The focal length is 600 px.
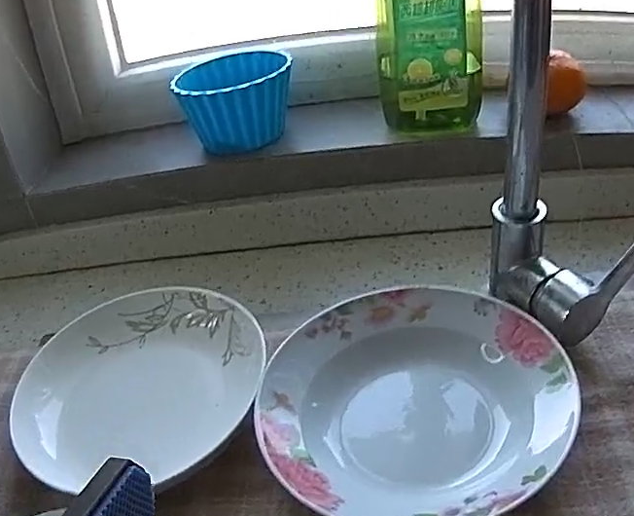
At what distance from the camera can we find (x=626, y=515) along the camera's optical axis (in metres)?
0.26

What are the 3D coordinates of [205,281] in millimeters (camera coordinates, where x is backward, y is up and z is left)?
(-535, -21, 101)

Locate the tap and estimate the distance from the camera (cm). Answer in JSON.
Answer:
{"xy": [534, 73], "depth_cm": 30.9}

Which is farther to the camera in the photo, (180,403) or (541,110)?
(180,403)

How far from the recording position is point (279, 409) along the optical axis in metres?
0.33

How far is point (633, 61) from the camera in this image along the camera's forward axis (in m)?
0.57

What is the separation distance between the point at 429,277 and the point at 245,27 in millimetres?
331

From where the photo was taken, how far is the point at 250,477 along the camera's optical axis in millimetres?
324

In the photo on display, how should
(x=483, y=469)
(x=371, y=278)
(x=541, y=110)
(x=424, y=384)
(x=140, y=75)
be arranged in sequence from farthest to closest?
(x=140, y=75), (x=371, y=278), (x=424, y=384), (x=541, y=110), (x=483, y=469)

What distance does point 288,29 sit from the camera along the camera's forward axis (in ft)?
1.98

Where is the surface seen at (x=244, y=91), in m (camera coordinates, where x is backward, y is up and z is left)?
(-0.489, 0.140, 0.063)

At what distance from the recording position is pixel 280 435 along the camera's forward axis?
31.3 centimetres

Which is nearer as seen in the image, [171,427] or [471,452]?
[471,452]

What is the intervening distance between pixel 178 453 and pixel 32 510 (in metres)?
0.11

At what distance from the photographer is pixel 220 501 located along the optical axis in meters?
0.31

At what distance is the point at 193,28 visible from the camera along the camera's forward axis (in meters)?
0.60

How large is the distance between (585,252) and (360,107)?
10.12 inches

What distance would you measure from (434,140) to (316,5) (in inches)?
8.12
